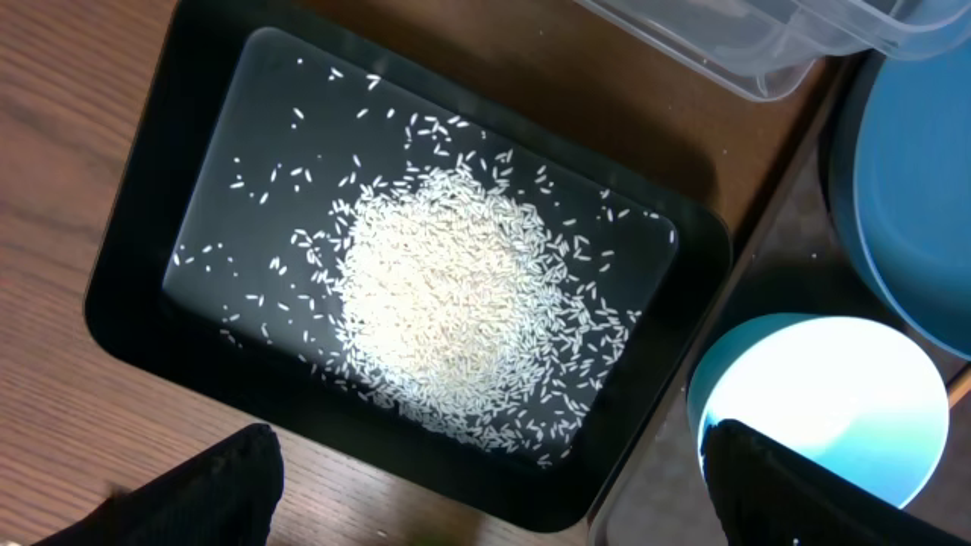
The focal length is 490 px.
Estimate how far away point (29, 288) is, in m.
0.274
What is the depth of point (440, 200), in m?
0.258
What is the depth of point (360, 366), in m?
0.278
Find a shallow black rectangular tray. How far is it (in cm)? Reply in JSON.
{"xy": [140, 326], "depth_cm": 25.8}
